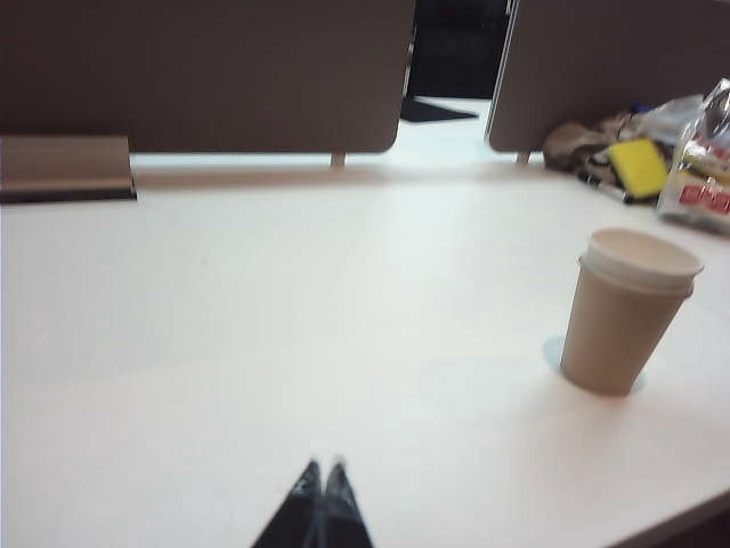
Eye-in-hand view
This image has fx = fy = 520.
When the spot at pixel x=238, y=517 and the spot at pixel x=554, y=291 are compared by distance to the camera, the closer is the spot at pixel x=238, y=517.
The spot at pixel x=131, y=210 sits 23.6 inches from the camera.
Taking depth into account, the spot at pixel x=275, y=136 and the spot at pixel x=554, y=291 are 19.1 inches apart.
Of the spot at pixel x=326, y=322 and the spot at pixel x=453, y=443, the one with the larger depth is the spot at pixel x=326, y=322.
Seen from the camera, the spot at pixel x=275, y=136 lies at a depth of 31.3 inches.
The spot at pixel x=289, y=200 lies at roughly 27.2 inches from the camera.
